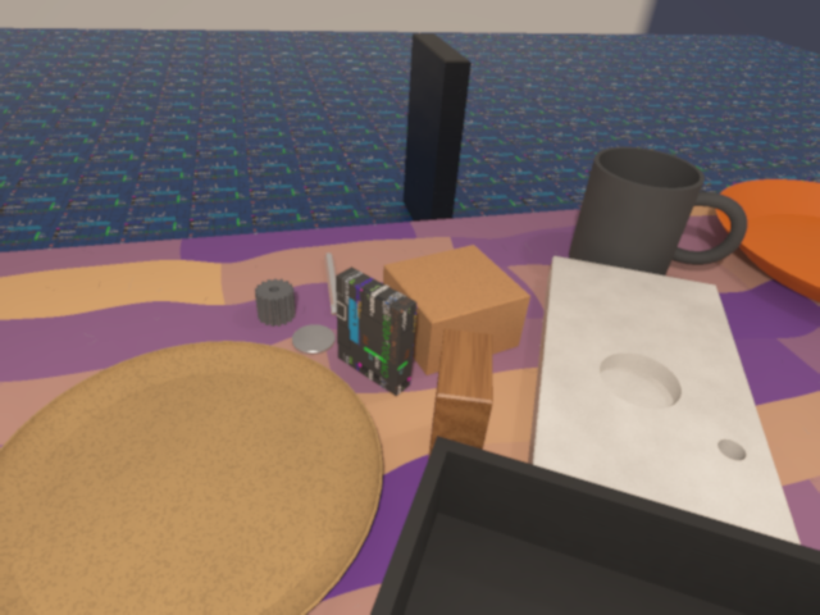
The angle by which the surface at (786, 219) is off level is 1°.
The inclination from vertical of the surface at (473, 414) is 0°.
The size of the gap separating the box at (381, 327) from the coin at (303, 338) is 9 mm.
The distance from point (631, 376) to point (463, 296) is 103 mm.
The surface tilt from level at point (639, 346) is 0°.
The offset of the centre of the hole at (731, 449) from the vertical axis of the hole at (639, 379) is 52 mm.
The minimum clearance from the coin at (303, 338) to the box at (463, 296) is 34 mm.
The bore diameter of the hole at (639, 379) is 41 mm.
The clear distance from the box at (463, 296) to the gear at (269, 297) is 53 mm.
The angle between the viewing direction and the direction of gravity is 53°.
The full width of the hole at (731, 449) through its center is 12 mm.
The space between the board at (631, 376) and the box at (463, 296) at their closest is 13 mm.
